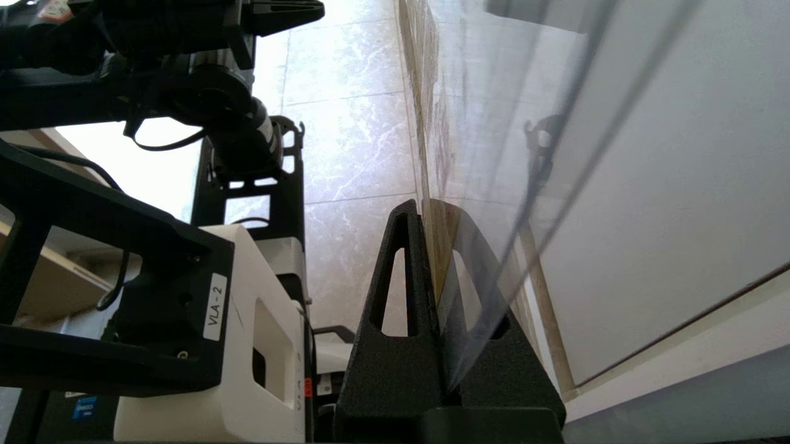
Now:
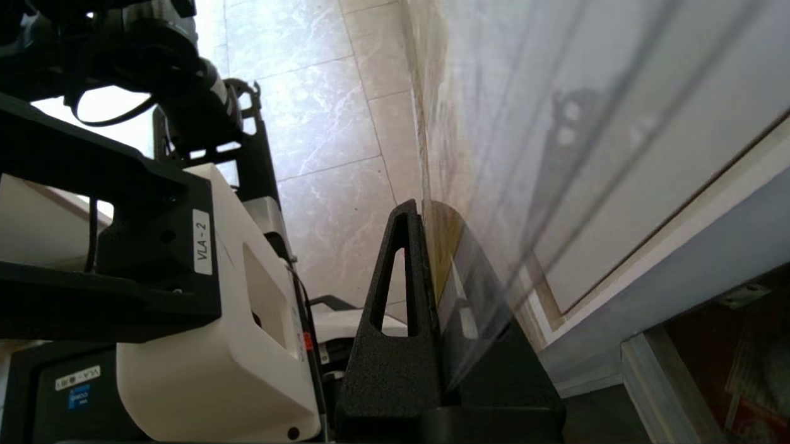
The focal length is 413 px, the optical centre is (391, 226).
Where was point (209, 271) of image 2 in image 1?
[216, 337]
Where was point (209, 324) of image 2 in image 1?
[207, 389]
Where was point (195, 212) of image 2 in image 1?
[214, 276]
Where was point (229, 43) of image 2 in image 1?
[289, 65]
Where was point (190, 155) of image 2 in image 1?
[229, 184]
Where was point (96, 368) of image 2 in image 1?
hidden
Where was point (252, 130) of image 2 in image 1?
[290, 168]
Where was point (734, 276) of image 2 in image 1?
[745, 432]
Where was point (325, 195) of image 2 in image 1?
[355, 223]
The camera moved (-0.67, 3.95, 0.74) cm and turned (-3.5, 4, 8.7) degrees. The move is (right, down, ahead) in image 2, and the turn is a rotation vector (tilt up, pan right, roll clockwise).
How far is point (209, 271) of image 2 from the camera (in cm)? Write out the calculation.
Match in image 1: (216, 337)
Lens distortion: small
Without the rotation = (216, 337) rotated by (3.5, -4, -8.7) degrees = (202, 341)
Disparity in y = 341 − 271 = 70 px
Pixels from centre = 341 − 226 = 115 px
Depth = (focal length × move down − pixels from centre × move ahead) ÷ disparity = (413 × 3.95 − 115 × 0.74) ÷ 70 = (1631.35 − 85.1) ÷ 70 = 1546.25 ÷ 70 = 22.1 cm
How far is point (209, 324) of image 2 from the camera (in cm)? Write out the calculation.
Match in image 1: (207, 389)
Lens distortion: small
Without the rotation = (207, 389) rotated by (3.5, -4, -8.7) degrees = (202, 393)
Disparity in y = 393 − 324 = 69 px
Pixels from centre = 393 − 226 = 167 px
Depth = (focal length × move down − pixels from centre × move ahead) ÷ disparity = (413 × 3.95 − 167 × 0.74) ÷ 69 = (1631.35 − 123.58) ÷ 69 = 1507.77 ÷ 69 = 21.9 cm
